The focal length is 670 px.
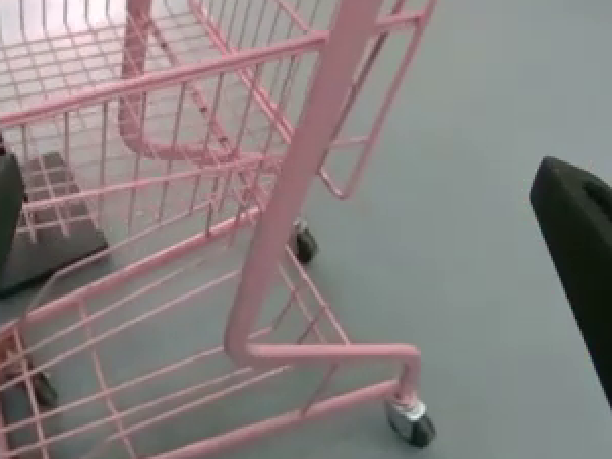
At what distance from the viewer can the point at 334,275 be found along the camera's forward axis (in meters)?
1.255

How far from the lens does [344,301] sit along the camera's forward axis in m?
1.222

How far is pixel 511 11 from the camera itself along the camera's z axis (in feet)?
6.112

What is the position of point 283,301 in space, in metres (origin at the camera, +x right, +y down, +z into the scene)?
(-0.044, 0.129, 1.194)

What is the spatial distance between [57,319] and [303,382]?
1.359ft

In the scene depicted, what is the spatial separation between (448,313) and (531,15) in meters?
1.020

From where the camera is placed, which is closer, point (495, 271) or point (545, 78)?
point (495, 271)

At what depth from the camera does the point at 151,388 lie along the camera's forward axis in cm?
104.7

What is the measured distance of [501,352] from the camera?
1.181 meters

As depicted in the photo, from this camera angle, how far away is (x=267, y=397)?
1057 mm

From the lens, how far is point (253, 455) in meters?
1.028

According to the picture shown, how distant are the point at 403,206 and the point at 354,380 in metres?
0.417

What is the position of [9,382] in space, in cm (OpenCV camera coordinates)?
(-42.8, 22.3, 92.9)

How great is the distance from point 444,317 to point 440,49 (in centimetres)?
79.7

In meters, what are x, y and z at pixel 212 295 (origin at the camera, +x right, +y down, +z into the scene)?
(-0.166, 0.117, 1.162)

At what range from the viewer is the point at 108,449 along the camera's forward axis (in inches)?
37.97

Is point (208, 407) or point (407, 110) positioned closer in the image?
point (208, 407)

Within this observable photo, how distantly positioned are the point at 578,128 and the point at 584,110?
0.071 m

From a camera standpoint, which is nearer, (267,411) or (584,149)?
(267,411)

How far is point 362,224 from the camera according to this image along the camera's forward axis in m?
1.331

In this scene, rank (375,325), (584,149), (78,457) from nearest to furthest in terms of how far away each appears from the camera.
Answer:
(78,457) < (375,325) < (584,149)

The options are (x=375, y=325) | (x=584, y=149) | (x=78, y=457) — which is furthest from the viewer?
(x=584, y=149)

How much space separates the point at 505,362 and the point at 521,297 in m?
0.141
